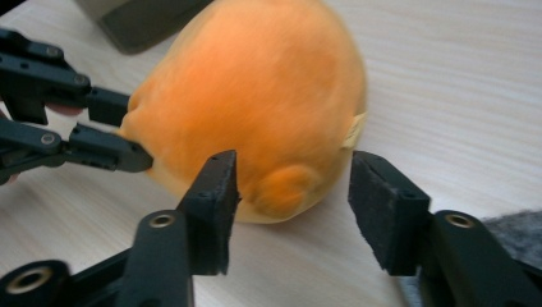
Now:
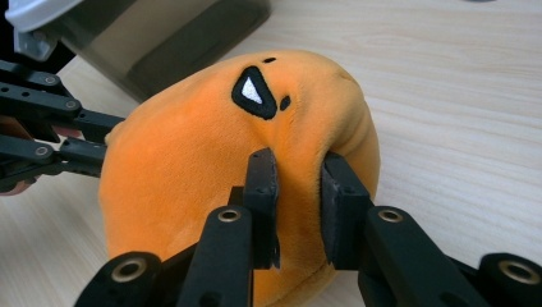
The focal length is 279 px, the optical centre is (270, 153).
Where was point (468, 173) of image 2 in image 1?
[434, 113]
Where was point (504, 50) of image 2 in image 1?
[458, 26]
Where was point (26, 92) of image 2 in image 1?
moved
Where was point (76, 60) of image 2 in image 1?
[28, 4]
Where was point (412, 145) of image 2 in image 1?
[389, 92]
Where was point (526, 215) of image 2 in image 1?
[476, 142]
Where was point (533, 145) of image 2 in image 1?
[480, 94]
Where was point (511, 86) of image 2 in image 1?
[464, 52]
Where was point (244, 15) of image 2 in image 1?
out of view
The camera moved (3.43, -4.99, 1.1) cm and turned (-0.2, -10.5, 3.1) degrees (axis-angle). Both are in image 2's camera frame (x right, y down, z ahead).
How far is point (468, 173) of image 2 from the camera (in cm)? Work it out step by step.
Same point in image 1: (434, 113)
Lens distortion: small
With the camera's turn undone = (434, 113) rotated by (0.2, 10.5, -3.1) degrees = (509, 95)
Disparity in y = 95 - 173 = -78 px
Pixels from centre = 95 - 153 = -58 px
Depth = (focal length * move down - pixels from centre * move ahead) / disparity = (279 * (-4.99) - (-58) * 1.1) / (-78) = (-1392.21 - (-63.8)) / (-78) = -1328.41 / (-78) = 17.0 cm
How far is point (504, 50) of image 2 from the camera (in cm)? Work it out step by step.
Same point in image 1: (458, 26)
Lens distortion: small
With the camera's turn undone = (458, 26) rotated by (0.2, 10.5, -3.1) degrees = (535, -9)
Disparity in y = -9 - 50 = -59 px
Pixels from centre = -9 - 153 = -162 px
Depth = (focal length * move down - pixels from centre * move ahead) / disparity = (279 * (-4.99) - (-162) * 1.1) / (-59) = (-1392.21 - (-178.2)) / (-59) = -1214.01 / (-59) = 20.6 cm
